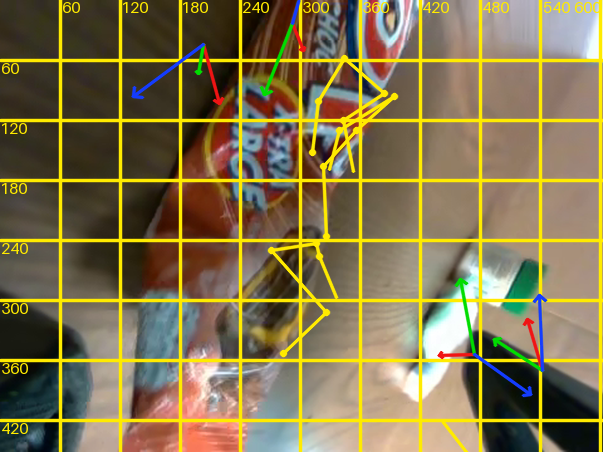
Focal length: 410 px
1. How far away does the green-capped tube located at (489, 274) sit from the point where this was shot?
483 mm.
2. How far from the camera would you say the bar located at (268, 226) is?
94 mm.
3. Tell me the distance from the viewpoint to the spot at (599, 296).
645 mm.
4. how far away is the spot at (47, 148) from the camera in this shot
69 mm.
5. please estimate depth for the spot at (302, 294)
96 mm.
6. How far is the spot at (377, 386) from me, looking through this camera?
425 mm.
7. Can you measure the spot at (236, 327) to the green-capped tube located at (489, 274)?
457 mm.
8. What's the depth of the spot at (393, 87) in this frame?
172 mm.
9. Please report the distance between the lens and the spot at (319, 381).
258 mm.
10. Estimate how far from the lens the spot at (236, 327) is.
88 mm.
